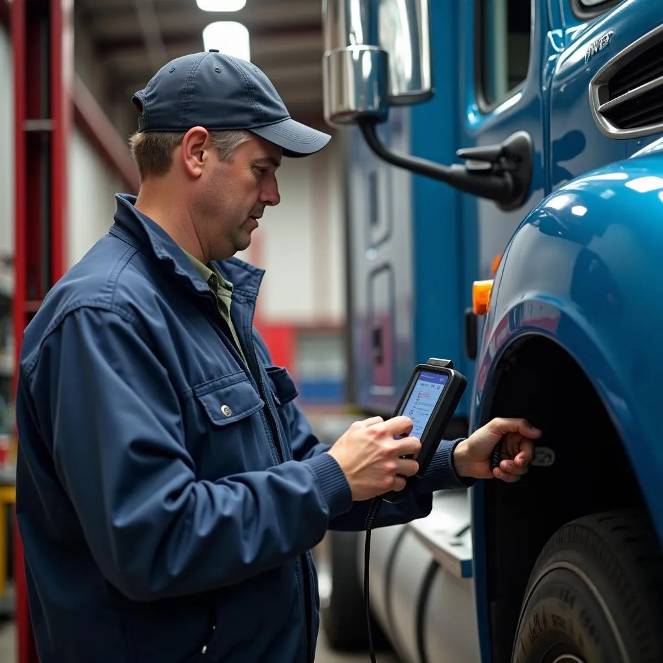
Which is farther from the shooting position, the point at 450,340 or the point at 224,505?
the point at 450,340

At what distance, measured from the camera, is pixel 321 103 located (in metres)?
12.2

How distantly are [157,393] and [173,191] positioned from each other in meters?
0.36

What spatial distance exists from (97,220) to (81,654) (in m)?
8.37

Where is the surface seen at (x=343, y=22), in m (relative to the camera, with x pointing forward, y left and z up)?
(1.73, -0.02, 0.59)

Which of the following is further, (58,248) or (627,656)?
(58,248)

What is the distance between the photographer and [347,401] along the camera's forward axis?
4082mm

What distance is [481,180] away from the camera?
179cm

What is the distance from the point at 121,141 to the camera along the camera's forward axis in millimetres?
10742

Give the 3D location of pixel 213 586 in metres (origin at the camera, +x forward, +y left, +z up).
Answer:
(1.15, 0.15, -0.33)

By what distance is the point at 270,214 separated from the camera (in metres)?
13.4

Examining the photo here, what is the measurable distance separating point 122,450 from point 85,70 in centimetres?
942

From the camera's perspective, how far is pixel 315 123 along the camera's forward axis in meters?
12.6

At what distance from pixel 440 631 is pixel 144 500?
48.3 inches

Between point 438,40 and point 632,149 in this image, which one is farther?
point 438,40

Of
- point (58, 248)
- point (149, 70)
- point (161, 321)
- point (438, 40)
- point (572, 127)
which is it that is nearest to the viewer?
point (161, 321)

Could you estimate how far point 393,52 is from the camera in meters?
1.71

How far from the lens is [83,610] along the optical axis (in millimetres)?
1219

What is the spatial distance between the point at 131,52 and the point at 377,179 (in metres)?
8.38

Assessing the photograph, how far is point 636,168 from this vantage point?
3.46ft

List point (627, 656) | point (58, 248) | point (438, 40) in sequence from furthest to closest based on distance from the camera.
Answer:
1. point (58, 248)
2. point (438, 40)
3. point (627, 656)

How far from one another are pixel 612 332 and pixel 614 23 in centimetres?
61

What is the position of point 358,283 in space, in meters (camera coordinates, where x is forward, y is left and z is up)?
(3.46, -0.10, 0.19)
